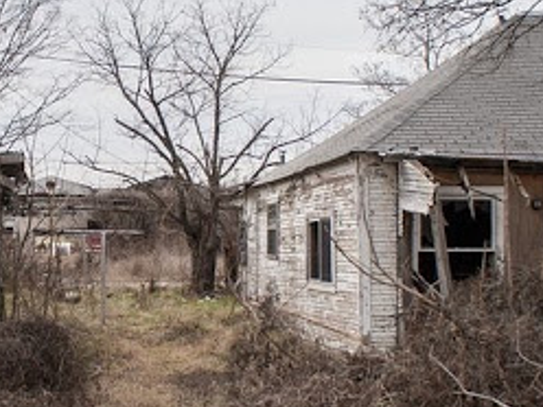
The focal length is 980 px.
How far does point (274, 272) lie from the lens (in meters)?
19.7

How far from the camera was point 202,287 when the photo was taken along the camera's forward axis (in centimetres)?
2601

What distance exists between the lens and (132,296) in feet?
81.7

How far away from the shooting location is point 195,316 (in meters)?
20.3

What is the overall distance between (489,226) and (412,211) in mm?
3039

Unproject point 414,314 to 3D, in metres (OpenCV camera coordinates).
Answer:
(0.97, 0.76, 7.04)

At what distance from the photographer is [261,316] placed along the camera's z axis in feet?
43.9

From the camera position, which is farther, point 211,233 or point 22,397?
point 211,233

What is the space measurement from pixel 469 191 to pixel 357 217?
1933 millimetres

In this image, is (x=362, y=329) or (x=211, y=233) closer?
(x=362, y=329)

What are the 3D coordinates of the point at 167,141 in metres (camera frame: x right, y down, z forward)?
(-2.96, -1.78, 27.92)

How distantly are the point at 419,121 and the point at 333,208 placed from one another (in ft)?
6.78

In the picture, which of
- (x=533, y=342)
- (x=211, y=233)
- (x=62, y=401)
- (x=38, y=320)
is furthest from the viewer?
(x=211, y=233)

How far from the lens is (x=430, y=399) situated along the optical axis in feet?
18.7

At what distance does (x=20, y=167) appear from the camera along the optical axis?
46.2ft

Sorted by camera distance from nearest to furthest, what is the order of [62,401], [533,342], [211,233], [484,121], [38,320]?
[533,342] < [62,401] < [38,320] < [484,121] < [211,233]

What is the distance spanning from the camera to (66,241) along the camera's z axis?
39.2 meters

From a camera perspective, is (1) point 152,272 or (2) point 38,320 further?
(1) point 152,272

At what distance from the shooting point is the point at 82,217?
4409cm

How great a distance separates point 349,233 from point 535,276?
720 cm

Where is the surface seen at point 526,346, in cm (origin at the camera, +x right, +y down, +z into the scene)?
(139, 80, 579)

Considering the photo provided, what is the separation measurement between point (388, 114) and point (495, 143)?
2.71 metres

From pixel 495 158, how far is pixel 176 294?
48.7ft
